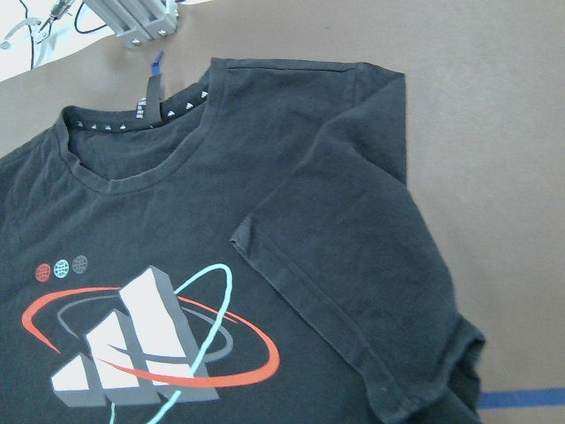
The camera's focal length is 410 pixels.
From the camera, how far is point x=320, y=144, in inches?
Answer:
12.8 inches.
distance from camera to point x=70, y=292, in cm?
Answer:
38.4 centimeters.
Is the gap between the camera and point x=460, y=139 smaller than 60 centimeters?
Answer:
Yes.
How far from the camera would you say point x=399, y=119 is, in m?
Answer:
0.317 meters.
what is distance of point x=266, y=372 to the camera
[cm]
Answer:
30.4 centimeters.
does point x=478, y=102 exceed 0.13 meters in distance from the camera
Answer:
Yes.
